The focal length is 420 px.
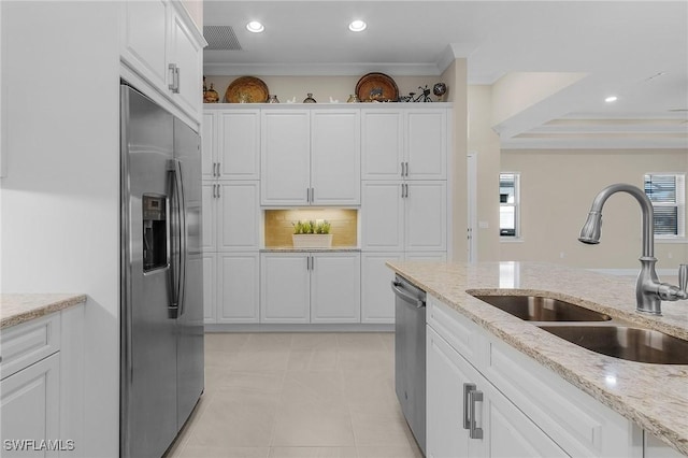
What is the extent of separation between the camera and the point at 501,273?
2.26m

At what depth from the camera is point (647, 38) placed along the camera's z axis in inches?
161

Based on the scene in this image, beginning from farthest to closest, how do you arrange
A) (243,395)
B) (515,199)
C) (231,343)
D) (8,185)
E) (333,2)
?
(515,199)
(231,343)
(333,2)
(243,395)
(8,185)

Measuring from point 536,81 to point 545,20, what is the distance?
6.83 ft

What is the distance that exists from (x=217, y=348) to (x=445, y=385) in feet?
9.46

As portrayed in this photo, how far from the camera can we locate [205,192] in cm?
443

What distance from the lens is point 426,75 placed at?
16.0 feet

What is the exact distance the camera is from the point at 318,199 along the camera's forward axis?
14.8ft

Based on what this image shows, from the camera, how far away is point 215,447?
7.29 ft

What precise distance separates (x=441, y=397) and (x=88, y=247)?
1.53 metres

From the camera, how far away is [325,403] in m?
2.77

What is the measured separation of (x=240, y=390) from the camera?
2973 millimetres

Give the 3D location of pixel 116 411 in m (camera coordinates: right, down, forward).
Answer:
(-0.90, 0.72, 1.64)

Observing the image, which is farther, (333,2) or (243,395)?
(333,2)

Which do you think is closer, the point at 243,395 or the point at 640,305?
the point at 640,305

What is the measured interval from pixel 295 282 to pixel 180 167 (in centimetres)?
245

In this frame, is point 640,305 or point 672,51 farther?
point 672,51

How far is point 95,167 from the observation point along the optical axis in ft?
5.35

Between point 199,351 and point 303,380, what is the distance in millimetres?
890

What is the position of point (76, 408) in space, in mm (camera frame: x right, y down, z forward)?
(-1012, 678, 1578)

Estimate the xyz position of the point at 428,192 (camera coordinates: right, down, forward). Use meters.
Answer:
(0.91, -0.39, 4.49)

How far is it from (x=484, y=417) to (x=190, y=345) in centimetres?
180

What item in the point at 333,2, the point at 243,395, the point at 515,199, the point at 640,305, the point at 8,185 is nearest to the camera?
the point at 640,305
